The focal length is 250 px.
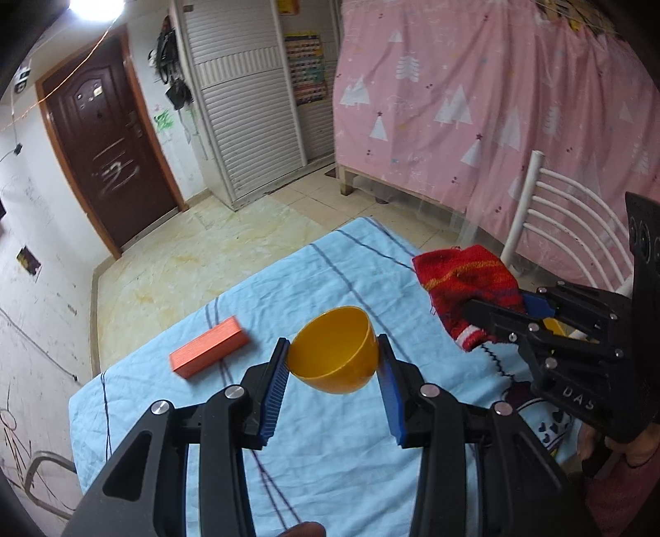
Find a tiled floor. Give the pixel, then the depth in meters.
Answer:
(215, 256), 1.555 meters

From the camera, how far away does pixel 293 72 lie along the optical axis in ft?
4.917

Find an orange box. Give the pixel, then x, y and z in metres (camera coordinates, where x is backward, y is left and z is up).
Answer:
(209, 351), at (-0.229, 0.124, -0.071)

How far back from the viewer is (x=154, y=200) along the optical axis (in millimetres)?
1843

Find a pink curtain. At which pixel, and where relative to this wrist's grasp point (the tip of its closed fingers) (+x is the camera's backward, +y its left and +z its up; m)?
[515, 108], offset (-0.558, -0.808, 0.797)

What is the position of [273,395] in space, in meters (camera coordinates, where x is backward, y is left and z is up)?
(-0.086, 0.022, -0.042)

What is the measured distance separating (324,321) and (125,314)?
185.8 centimetres

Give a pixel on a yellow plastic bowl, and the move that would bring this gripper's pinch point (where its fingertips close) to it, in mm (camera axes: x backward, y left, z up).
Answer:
(335, 349), offset (15, -2, 3)

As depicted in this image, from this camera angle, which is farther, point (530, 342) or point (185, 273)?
point (185, 273)

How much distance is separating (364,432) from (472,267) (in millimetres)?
156

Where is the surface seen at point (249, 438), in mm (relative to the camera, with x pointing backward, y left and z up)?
(-65, 25, -48)

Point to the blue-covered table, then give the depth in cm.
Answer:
(363, 462), 16.8 cm

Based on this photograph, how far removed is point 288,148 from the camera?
1.885 m

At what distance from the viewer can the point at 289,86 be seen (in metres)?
1.532

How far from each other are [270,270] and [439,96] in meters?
1.263

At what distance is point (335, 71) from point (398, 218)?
60.81 inches

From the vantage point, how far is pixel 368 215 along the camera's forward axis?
1.642 meters

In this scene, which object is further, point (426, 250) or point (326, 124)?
point (326, 124)

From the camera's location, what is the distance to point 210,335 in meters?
0.238

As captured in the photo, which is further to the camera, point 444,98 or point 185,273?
point 185,273

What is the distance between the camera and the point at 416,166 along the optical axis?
1.239 metres

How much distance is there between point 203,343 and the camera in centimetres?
23.3
